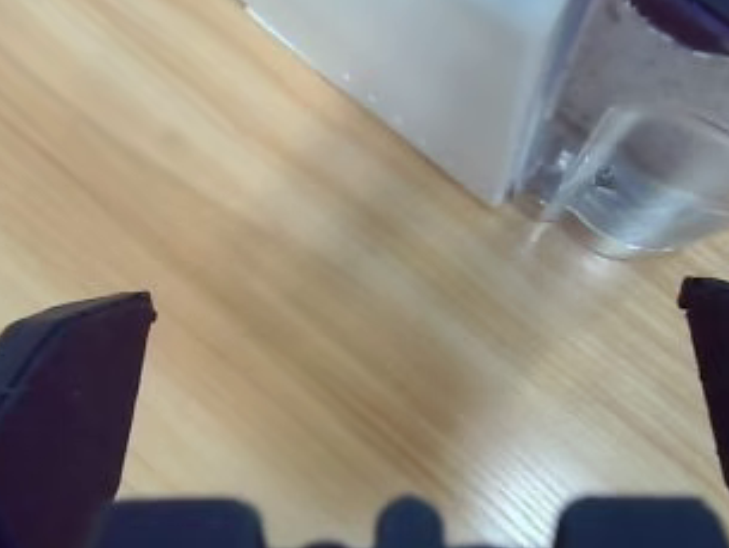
Please compute the straight-line distance between the point at [268, 360] and the point at [648, 175]. I need it in mm. No need to be exact.
160 millimeters
Tell me how far into the scene the point at [577, 87] sits, measured from the camera. I need it in mm. No need to be exact.
147 millimeters
From this vantage point, how far off is the point at [376, 161]? I need it in mm. No need to be exact.
277 millimeters
Is the point at [347, 393] less than 200 millimeters out from the lens? Answer yes or no.
no
I'd like the distance from the camera to the point at [249, 305]. I need it in mm. No need to be exact.
276 millimeters
Check whether the point at [648, 175] lies at a greater depth than the point at [268, 360]. Answer yes or no.
no
The point at [285, 89] is how far from the camera? I need it in mm. No need to be exact.
285 millimeters
